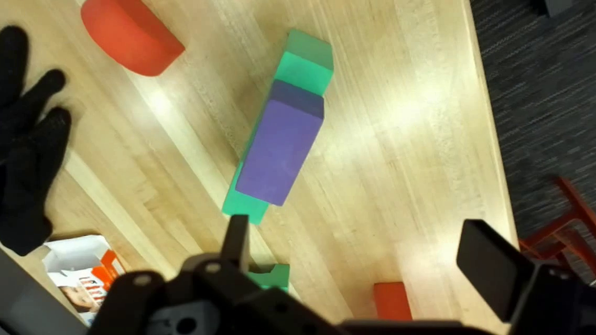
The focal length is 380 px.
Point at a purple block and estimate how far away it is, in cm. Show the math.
Location: (288, 127)
Opposite edges: (261, 199), (303, 89)
Size in pixels = √((303 − 261)² + (199 − 89)²) = 118 px
Real size ≈ 8.3 cm
Depth = focal length × real size / size in pixels = 380 × 8.3 / 118 = 26.7 cm
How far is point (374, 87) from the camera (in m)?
0.343
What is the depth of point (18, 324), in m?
2.246
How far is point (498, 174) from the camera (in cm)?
38.1
